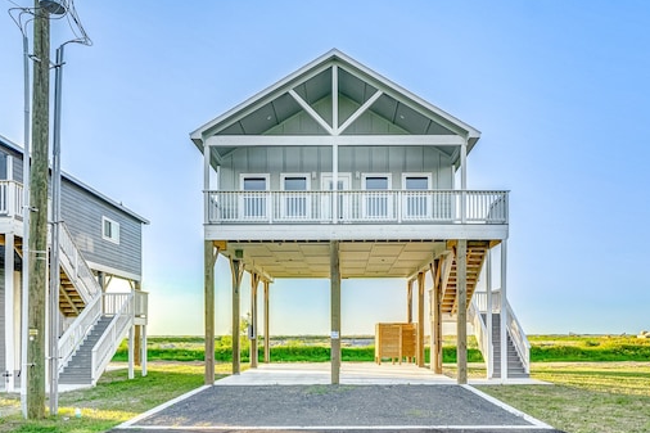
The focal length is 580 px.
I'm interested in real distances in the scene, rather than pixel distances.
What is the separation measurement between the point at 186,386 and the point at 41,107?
877 centimetres

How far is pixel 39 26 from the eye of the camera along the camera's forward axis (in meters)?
10.8

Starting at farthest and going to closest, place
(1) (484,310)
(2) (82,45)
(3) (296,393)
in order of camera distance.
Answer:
(1) (484,310), (3) (296,393), (2) (82,45)

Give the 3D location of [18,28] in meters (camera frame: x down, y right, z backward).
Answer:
(-3.40, -5.56, -10.77)

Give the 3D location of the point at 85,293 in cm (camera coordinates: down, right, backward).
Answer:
(242, -751, -1822)

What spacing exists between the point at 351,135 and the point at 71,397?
9.97 m

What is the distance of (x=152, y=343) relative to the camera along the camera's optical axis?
51070 mm

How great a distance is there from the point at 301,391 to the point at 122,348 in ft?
89.0

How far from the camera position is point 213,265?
15875mm

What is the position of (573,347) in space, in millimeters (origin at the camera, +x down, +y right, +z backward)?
(7833, 14872, -33949)

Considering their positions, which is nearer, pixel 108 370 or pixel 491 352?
pixel 491 352

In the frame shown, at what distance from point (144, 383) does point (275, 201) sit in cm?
676

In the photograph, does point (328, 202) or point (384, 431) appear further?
point (328, 202)

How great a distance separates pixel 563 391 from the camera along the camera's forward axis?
14.6 metres

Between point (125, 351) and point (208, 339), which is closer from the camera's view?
point (208, 339)

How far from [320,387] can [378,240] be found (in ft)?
13.9

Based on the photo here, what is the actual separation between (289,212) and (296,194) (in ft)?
1.91

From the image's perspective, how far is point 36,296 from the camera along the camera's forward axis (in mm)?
10154

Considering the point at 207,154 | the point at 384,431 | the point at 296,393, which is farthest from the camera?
the point at 207,154

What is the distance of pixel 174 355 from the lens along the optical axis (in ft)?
111

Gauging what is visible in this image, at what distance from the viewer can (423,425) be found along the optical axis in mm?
9466

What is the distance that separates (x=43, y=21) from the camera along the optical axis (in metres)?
10.9

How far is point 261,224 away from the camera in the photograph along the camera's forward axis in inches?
623
